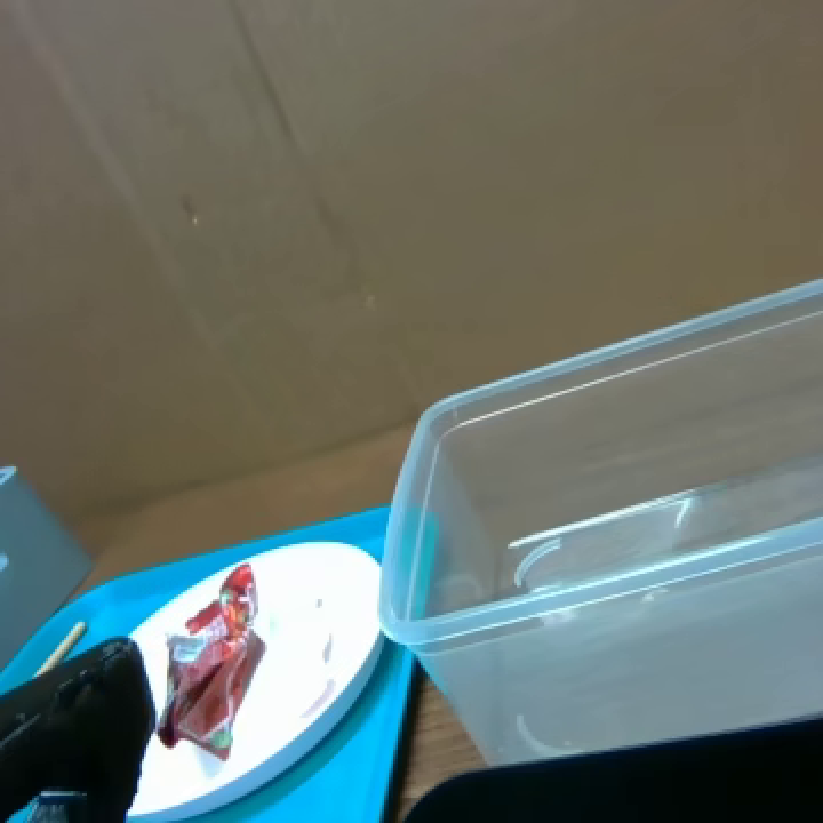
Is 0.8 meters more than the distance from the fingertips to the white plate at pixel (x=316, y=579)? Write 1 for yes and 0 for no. 1
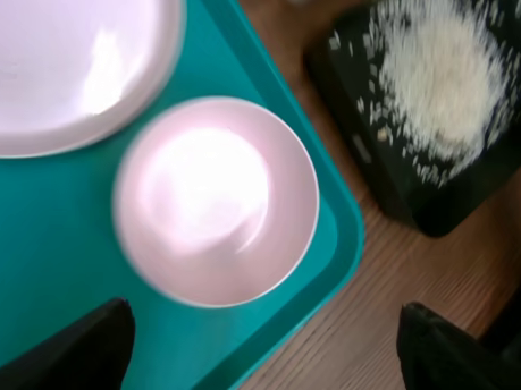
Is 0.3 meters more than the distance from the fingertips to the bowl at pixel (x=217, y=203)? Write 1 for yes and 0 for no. 1
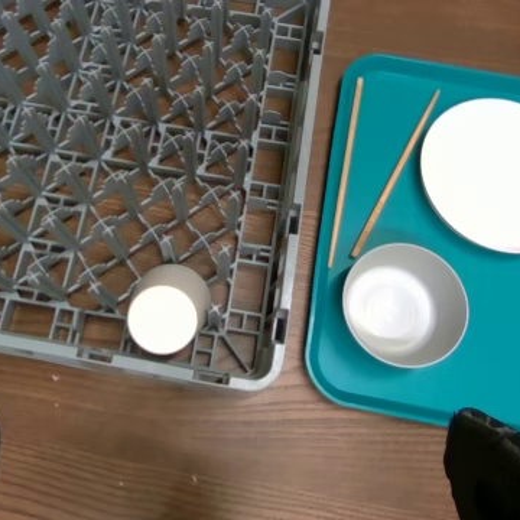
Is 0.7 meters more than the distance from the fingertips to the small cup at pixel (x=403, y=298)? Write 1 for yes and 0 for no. 1
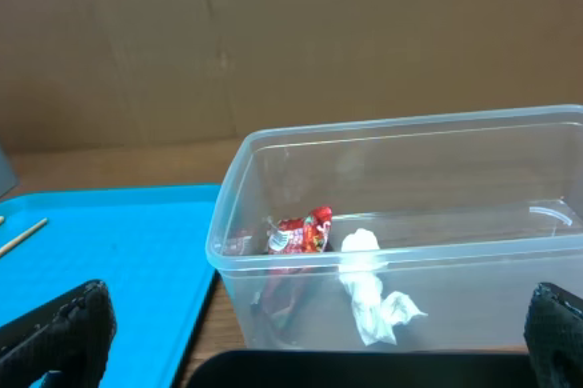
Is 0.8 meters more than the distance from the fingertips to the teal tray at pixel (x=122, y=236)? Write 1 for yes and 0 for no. 1
